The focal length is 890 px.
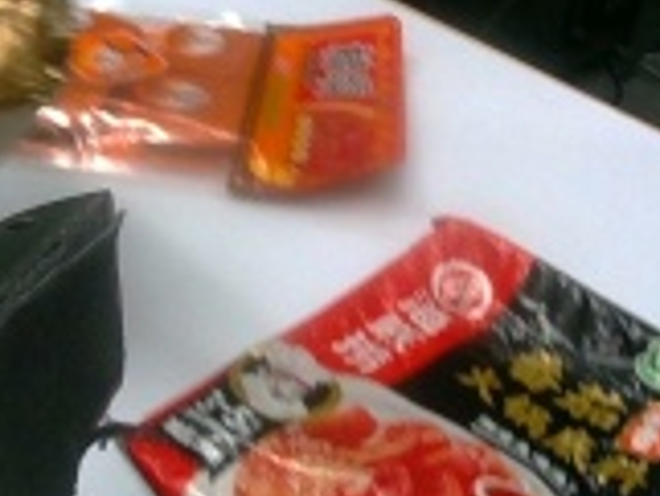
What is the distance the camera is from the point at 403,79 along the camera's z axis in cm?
56.0

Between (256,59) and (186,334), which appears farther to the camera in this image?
(256,59)

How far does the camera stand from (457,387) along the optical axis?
33.5 centimetres

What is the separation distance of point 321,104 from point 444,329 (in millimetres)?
191

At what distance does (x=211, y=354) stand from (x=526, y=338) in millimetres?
129

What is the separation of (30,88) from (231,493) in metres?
0.129

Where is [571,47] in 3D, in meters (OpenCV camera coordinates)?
(0.506, -0.419, 1.815)

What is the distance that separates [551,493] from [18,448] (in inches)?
9.82

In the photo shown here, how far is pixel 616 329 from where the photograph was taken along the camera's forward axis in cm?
36.0

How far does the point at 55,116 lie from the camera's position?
1.498 feet

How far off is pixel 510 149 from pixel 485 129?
0.074 feet

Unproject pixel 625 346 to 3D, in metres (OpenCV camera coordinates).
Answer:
(0.120, 0.040, 0.356)

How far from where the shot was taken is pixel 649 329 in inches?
13.96

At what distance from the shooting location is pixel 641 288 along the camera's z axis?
1.385 feet

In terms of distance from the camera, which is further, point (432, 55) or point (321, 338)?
point (432, 55)

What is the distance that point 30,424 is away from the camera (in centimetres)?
7.8

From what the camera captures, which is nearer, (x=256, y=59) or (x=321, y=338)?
(x=321, y=338)

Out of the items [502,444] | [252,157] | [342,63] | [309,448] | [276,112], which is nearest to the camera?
[309,448]

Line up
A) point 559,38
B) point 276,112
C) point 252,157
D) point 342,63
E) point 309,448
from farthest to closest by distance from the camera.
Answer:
point 559,38
point 342,63
point 276,112
point 252,157
point 309,448

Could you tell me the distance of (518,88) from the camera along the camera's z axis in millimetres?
567

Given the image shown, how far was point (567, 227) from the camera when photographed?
45.5cm

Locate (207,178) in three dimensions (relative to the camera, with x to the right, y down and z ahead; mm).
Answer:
(-61, -36, 454)

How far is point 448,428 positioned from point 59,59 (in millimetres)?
175
